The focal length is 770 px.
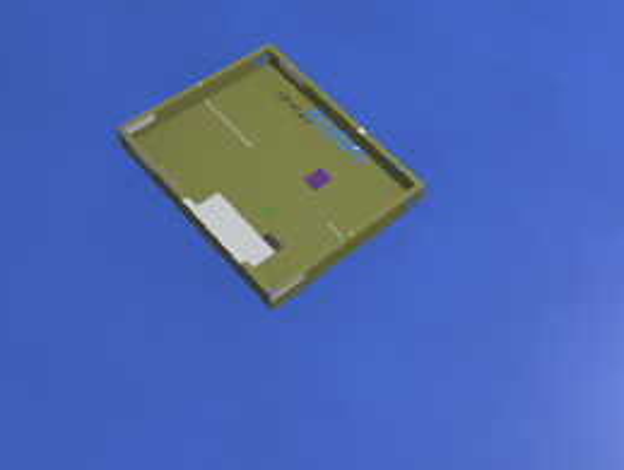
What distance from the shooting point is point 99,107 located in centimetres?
37.7

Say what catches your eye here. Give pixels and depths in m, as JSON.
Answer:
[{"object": "tray", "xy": [271, 172], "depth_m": 0.355}]

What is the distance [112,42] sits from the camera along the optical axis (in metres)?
0.400

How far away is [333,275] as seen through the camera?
33.1 centimetres

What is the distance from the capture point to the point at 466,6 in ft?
1.381
